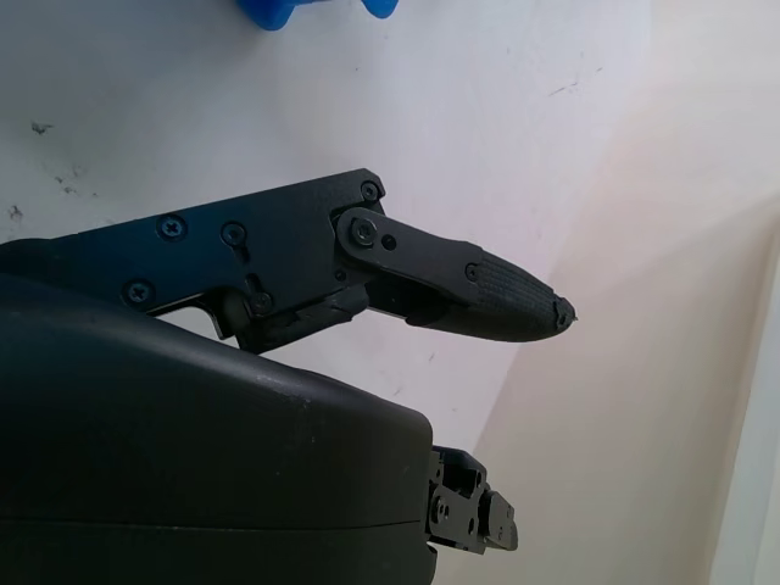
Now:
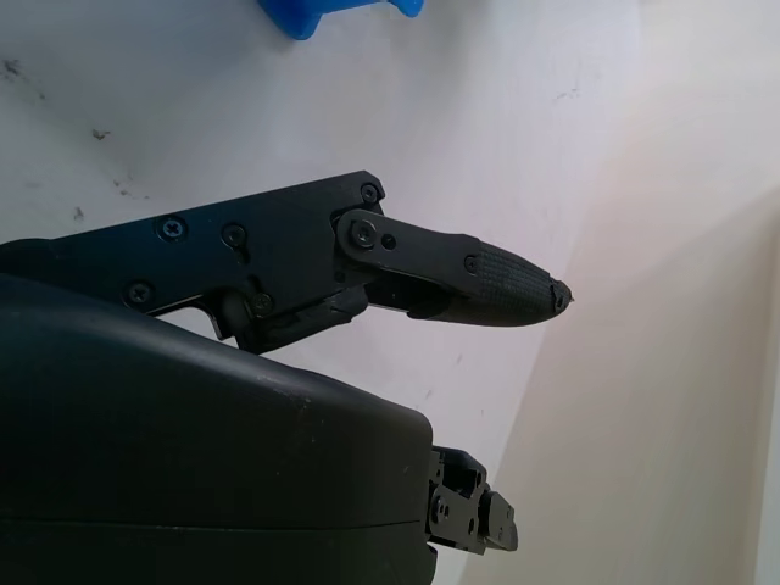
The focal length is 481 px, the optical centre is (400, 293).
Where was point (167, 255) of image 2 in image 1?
on the gripper
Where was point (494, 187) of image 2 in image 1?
[478, 185]
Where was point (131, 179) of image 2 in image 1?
[75, 176]
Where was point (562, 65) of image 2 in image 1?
[562, 59]
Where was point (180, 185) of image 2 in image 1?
[132, 183]
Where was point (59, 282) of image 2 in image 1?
on the gripper
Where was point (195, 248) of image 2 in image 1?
on the gripper
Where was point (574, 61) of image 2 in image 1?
[576, 55]
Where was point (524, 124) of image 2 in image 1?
[516, 121]
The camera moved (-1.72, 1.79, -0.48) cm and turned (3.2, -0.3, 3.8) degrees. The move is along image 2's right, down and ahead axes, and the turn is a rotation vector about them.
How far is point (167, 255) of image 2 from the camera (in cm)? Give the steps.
In image 1: it moves with the camera, so can't triangulate
Depth ≈ 7.2 cm
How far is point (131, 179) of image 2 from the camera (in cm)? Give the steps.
In image 1: (75, 176)
Lens distortion: small
With the camera's turn undone = (75, 176) rotated by (-3.2, 0.3, -3.8) degrees = (76, 226)
Shift in x = 76 - 131 = -55 px
Pixels from centre = 76 - 400 = -324 px
Depth = (focal length · move right - pixels from centre · move ahead) / shift = (481 · (-1.72) - (-324) · (-0.48)) / (-55) = (-827.32 - 155.52) / (-55) = -982.84 / (-55) = 17.9 cm
